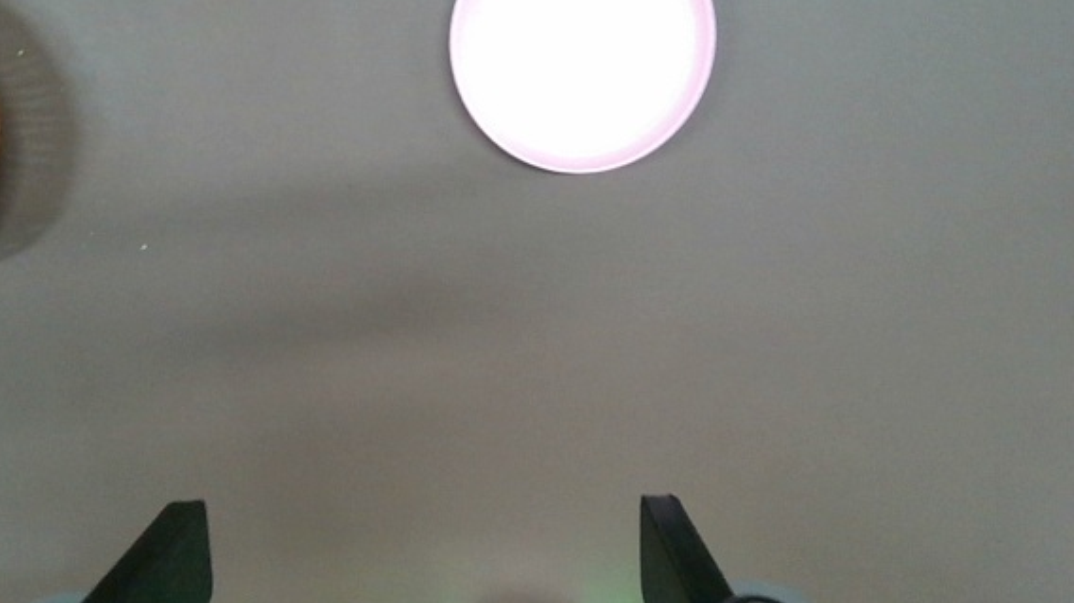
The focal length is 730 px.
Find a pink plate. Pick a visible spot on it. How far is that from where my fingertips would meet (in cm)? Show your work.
Where the fingertips would meet: at (425, 509), depth: about 16.4 cm
Pink plate: at (585, 21), depth: about 55.5 cm
Forward = object depth - fingertip depth = 55.5 - 16.4 = 39.1 cm
Right of the fingertips: about 9.6 cm
Down from the fingertips: about -22.8 cm
Total distance = sqrt(forward^2 + right^2 + down^2) = sqrt(39.1^2 + 9.6^2 + (-22.8)^2) = 46.3 cm
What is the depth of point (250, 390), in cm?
66.4
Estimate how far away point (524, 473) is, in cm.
67.1
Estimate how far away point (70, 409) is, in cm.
67.9
